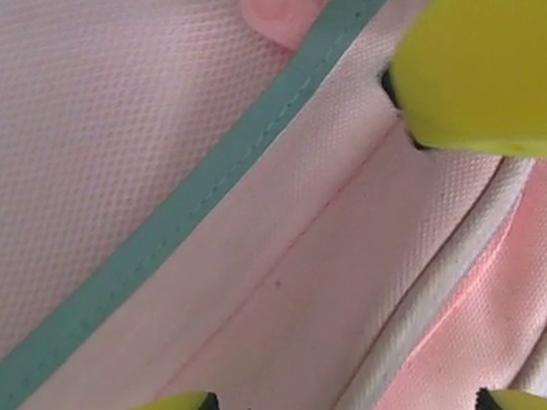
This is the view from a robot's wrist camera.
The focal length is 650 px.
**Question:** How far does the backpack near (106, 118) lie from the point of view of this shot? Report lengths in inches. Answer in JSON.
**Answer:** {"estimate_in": 6.5}

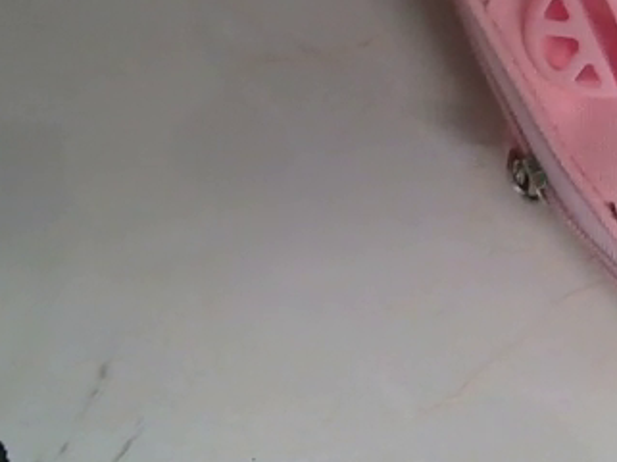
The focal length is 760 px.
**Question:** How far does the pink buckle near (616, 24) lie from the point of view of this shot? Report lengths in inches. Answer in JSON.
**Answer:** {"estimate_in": 5.6}

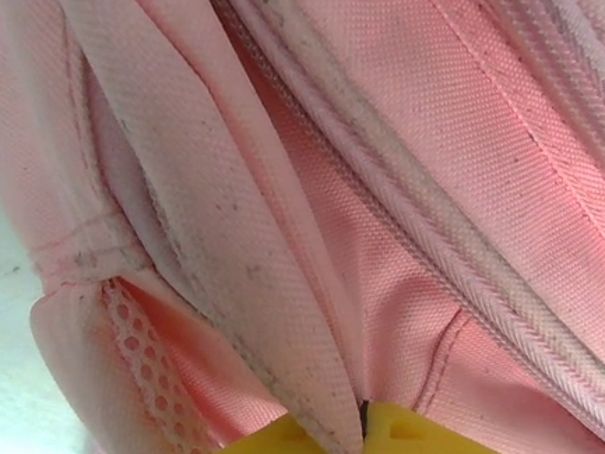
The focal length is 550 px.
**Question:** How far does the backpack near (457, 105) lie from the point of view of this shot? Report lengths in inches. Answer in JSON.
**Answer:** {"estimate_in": 4.9}

